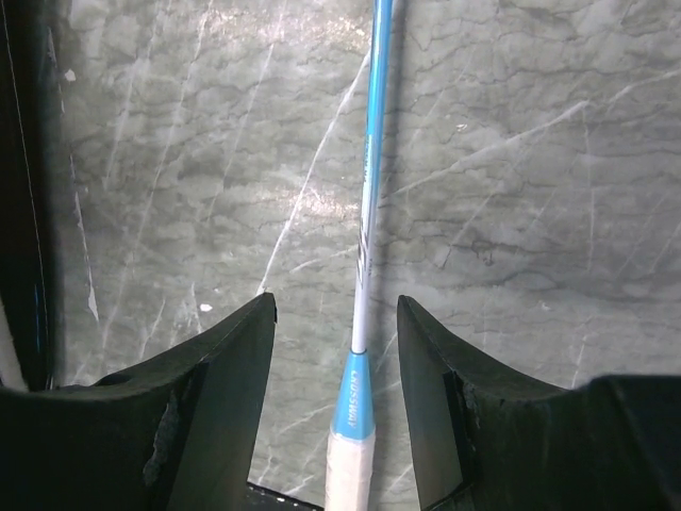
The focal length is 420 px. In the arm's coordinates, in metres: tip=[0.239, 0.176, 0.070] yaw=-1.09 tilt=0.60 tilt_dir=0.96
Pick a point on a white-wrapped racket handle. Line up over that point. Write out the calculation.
White-wrapped racket handle: at (348, 457)
Spot straight below the gripper: (369, 259)
Offset right in the picture: about -0.005 m
Offset up in the picture: about -0.108 m
Picture right, in the arm's axes = (cos(yaw), sin(yaw)) = (cos(-1.09), sin(-1.09)) = (0.462, -0.887)
Picture up, in the arm's axes = (-sin(yaw), cos(yaw)) = (0.887, 0.462)
Move = offset right * picture right + offset up * picture up = -0.005 * (0.462, -0.887) + (-0.108) * (0.887, 0.462) = (-0.098, -0.045) m
Goal = tip + move = (0.239, 0.176) + (-0.098, -0.045) = (0.141, 0.131) m
Distance to move = sqrt((-0.098)^2 + (-0.045)^2) = 0.108 m
Lined up already (within 0.02 m)? 0.108 >= 0.02, so no
